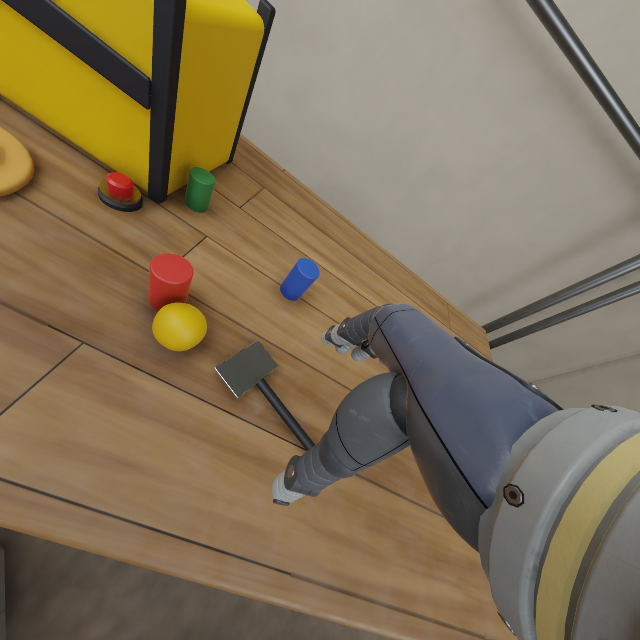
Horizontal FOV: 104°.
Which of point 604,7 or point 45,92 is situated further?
point 604,7

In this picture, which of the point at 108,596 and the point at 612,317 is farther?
the point at 612,317

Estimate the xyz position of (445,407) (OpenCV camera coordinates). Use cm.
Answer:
(3.7, 2.6, 7.3)

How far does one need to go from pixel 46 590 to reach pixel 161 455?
87.6 cm

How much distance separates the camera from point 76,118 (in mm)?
398

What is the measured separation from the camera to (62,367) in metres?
0.294

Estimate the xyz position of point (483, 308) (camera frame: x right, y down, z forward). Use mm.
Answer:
(1409, -99, 2131)

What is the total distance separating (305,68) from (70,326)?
174.3 cm

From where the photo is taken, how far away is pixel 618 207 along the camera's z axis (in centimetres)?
142.0

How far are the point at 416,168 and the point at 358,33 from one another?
70.0 cm

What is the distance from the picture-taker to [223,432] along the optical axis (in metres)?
0.350

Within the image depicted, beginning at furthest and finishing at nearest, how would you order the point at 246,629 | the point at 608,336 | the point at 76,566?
1. the point at 608,336
2. the point at 246,629
3. the point at 76,566

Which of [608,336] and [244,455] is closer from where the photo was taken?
[244,455]

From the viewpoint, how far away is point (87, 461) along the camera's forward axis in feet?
0.882

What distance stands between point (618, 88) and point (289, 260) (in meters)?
1.776

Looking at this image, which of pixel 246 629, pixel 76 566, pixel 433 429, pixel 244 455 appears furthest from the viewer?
pixel 246 629

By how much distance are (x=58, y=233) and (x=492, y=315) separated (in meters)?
2.606

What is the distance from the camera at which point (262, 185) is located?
0.684m

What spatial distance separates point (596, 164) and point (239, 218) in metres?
1.915

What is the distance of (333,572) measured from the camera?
34.1 cm

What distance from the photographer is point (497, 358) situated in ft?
8.210

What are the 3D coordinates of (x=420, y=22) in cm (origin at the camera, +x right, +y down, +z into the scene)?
(46.3, -137.0, 113.9)

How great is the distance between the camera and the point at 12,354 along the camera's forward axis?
27.7cm
